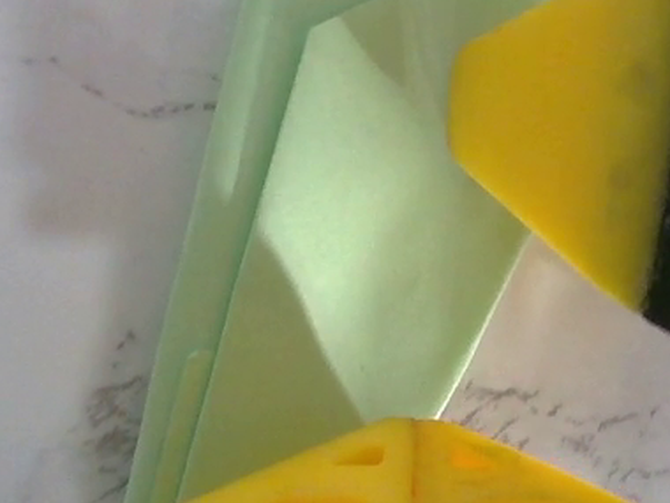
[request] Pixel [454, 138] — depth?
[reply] Somewhere near 9.3 cm.
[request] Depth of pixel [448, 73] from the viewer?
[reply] Pixel [448, 73] sits about 9.6 cm away.
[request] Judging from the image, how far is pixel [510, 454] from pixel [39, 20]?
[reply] I get 6.9 cm.
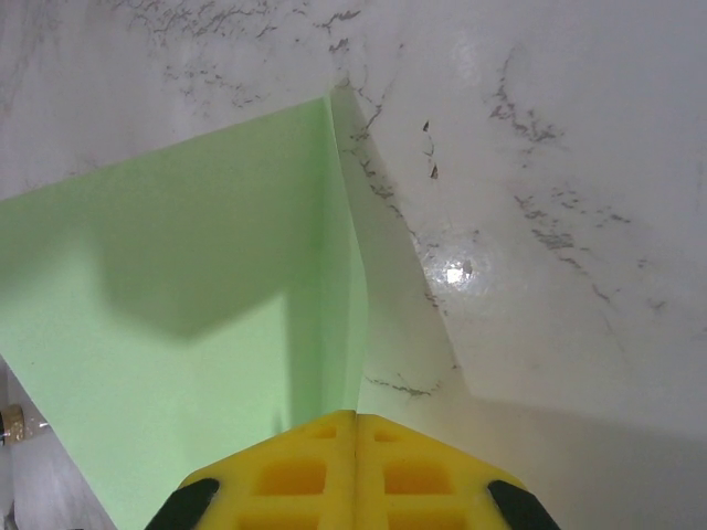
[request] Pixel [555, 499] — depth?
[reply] Somewhere near 7.9 cm.
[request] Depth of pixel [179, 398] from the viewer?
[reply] Pixel [179, 398] sits about 11.8 cm away.
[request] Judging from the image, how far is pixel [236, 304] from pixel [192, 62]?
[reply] I get 10.3 cm.
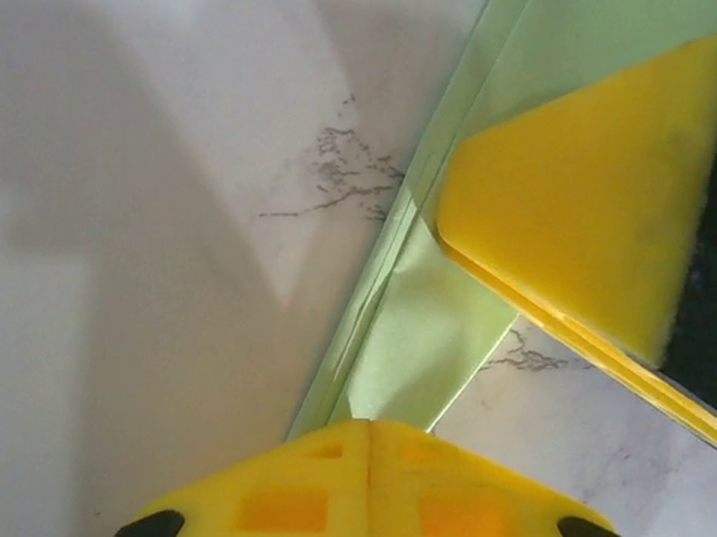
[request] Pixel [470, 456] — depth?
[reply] Somewhere near 7.7 cm.
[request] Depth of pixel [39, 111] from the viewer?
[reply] Pixel [39, 111] sits about 6.4 cm away.
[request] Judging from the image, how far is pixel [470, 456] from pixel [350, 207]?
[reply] I get 3.9 cm.
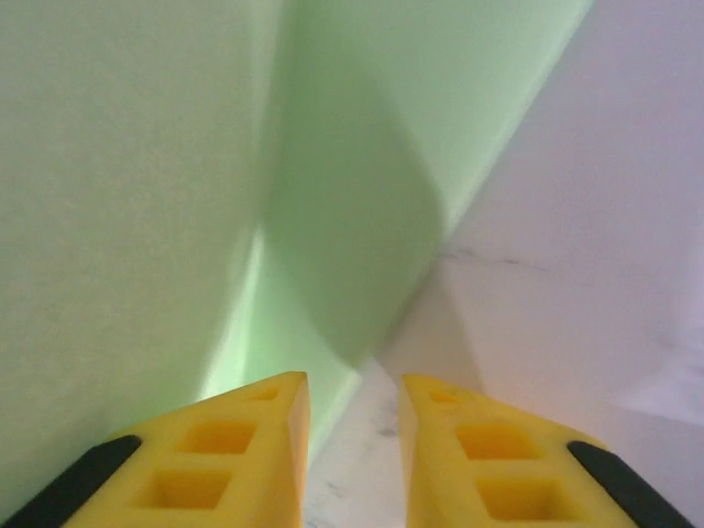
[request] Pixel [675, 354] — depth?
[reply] Somewhere near 6.7 cm.
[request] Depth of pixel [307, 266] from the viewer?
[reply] Pixel [307, 266] sits about 11.1 cm away.
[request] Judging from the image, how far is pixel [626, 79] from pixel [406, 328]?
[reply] I get 6.2 cm.
